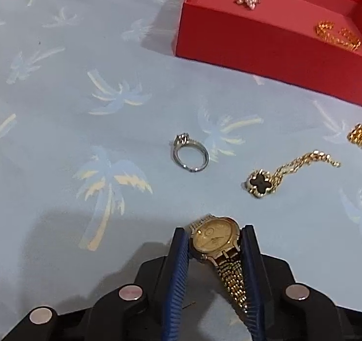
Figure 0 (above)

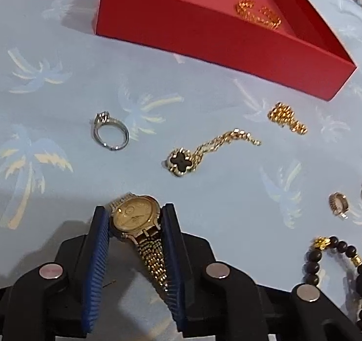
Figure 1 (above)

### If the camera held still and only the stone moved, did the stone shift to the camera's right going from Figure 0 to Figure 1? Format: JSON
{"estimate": "no"}

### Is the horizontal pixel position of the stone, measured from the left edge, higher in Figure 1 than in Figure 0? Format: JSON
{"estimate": "no"}

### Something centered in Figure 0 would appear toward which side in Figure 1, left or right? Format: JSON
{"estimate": "left"}

